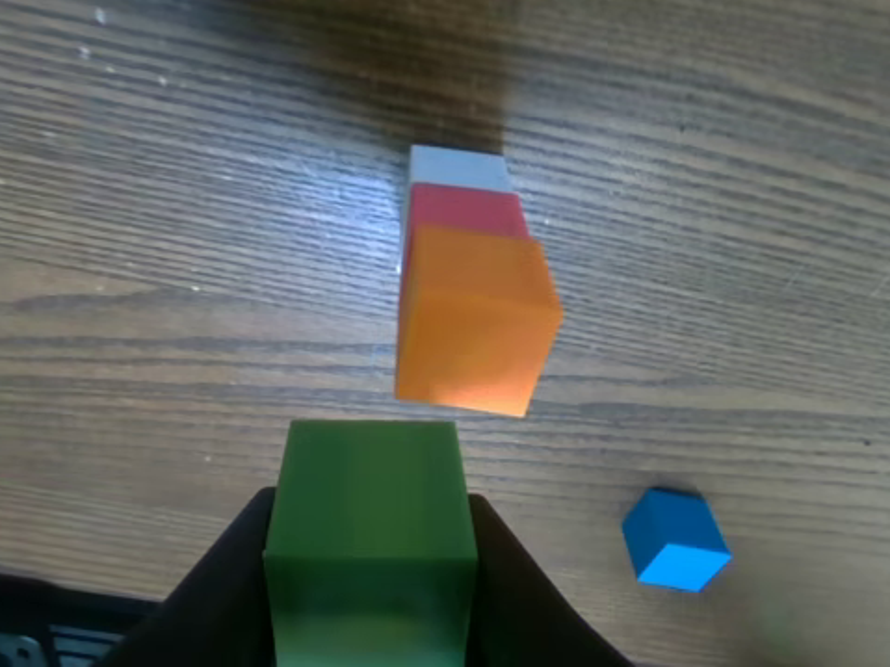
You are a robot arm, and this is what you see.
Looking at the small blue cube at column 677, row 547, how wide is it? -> ~35mm
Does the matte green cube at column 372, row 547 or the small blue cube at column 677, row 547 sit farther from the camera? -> the small blue cube
